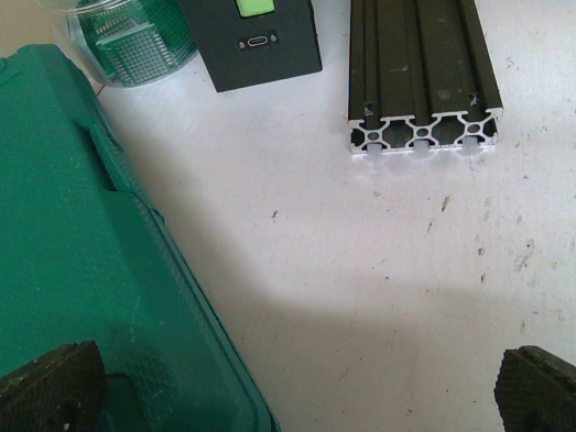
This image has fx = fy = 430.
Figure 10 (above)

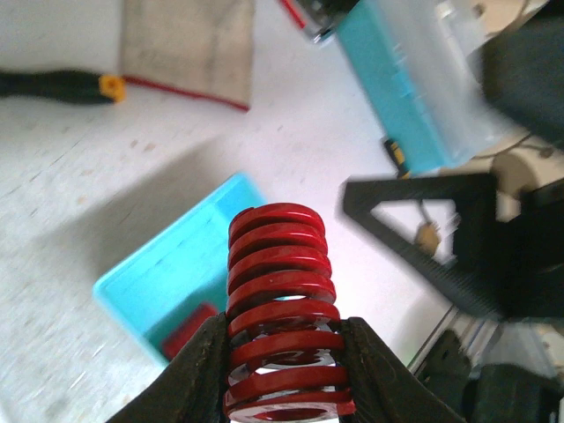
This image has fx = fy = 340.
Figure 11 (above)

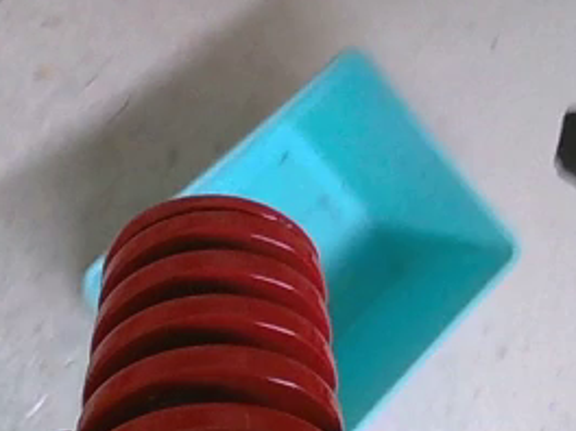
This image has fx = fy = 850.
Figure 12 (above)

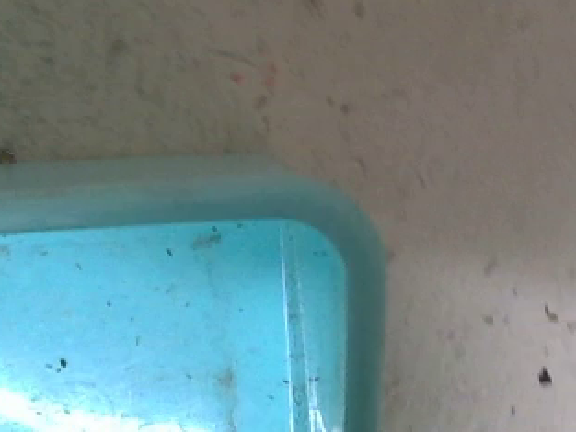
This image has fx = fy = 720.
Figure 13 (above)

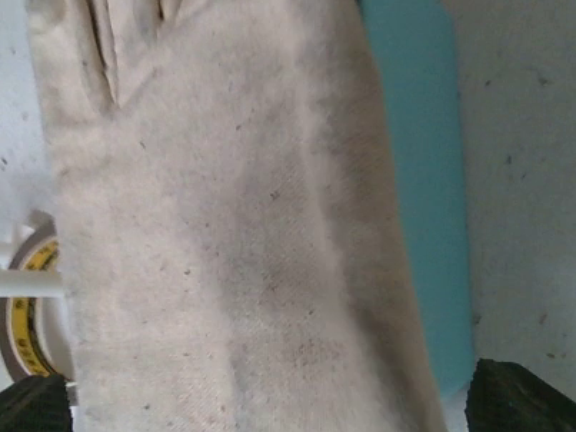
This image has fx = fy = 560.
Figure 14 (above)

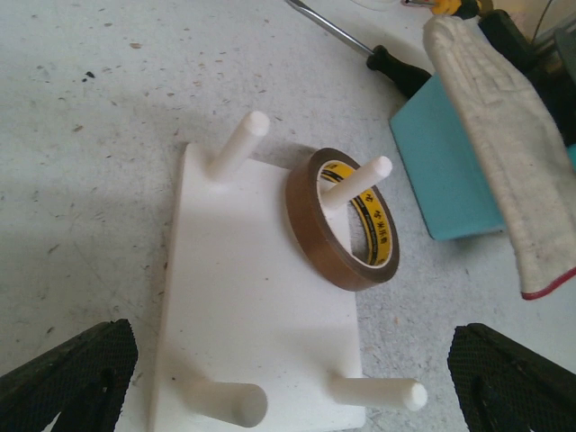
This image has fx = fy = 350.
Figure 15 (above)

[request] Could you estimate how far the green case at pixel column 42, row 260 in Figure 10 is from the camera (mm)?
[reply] approx. 129 millimeters
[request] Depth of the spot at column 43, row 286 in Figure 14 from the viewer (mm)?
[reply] approx. 284 millimeters
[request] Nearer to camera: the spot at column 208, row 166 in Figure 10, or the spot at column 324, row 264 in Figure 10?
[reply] the spot at column 324, row 264 in Figure 10
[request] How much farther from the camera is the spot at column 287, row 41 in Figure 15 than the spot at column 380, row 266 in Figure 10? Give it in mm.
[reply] 162 millimeters
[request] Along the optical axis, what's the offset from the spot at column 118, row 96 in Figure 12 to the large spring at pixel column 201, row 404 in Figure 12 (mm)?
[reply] approx. -278 millimeters
